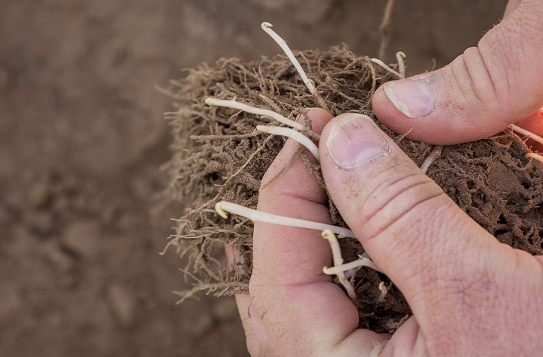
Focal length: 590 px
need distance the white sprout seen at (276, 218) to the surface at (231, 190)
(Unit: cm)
3.1 cm
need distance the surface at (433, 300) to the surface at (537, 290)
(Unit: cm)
2.4 cm
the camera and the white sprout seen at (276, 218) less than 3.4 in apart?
no
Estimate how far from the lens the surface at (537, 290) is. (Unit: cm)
13.7 cm
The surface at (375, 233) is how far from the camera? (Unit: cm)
14.6 cm
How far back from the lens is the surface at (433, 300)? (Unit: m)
0.139 m
